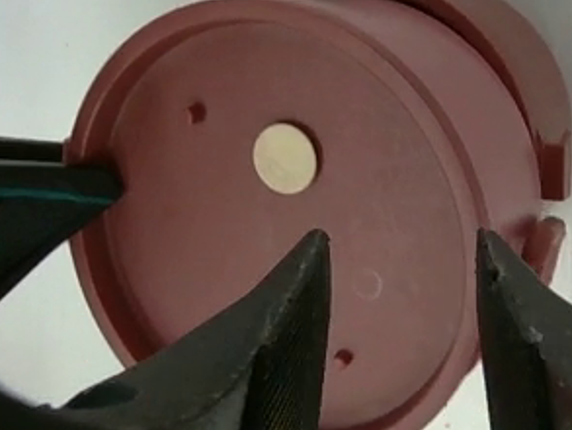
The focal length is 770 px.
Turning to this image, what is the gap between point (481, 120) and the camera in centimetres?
21.2

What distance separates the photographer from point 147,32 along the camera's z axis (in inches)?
9.19

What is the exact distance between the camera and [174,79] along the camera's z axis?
0.793 feet

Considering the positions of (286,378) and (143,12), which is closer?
(286,378)

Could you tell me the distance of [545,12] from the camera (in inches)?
12.91

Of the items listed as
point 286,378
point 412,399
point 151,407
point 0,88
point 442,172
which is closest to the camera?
point 151,407

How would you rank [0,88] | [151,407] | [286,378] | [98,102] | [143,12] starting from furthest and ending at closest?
[0,88] > [143,12] > [98,102] > [286,378] > [151,407]

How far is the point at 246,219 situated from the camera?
24.4 cm

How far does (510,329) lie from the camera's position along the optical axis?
0.10 meters

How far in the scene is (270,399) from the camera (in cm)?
9.0

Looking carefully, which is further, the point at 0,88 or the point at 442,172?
the point at 0,88

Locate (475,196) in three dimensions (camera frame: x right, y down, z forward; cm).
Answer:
(4.9, -0.5, 19.3)

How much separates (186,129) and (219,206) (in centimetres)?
2.6

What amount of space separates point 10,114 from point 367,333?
366 millimetres

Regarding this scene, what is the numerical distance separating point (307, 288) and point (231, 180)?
12.7 centimetres

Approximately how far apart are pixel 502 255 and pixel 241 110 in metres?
0.12

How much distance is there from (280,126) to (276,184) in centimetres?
1.9

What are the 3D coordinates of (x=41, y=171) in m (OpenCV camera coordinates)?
(-0.074, -0.014, 0.249)

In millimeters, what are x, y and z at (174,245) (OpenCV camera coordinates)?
(-36, 9, 261)

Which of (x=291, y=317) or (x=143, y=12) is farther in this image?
(x=143, y=12)

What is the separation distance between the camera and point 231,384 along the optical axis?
0.269 feet

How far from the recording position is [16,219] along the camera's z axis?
250 millimetres

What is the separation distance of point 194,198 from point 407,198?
7.5 centimetres
